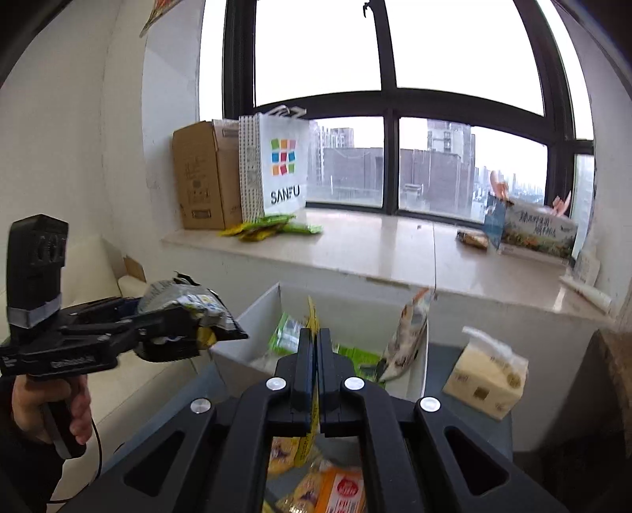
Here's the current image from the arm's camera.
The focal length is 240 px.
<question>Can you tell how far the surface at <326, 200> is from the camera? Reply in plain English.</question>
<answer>The range from the camera to the surface at <326, 200> is 106.6 centimetres.</answer>
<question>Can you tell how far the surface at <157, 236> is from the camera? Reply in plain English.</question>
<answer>The range from the camera to the surface at <157, 236> is 79.0 centimetres.</answer>
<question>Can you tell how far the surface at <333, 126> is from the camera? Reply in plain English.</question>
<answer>The range from the camera to the surface at <333, 126> is 89.8 centimetres.</answer>
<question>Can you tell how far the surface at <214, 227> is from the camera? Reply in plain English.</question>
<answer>The range from the camera to the surface at <214, 227> is 81.3 centimetres.</answer>
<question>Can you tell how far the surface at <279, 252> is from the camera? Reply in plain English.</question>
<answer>The range from the camera to the surface at <279, 252> is 60.1 centimetres.</answer>
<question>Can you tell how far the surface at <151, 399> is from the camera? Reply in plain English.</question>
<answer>The range from the camera to the surface at <151, 399> is 64.6 centimetres.</answer>
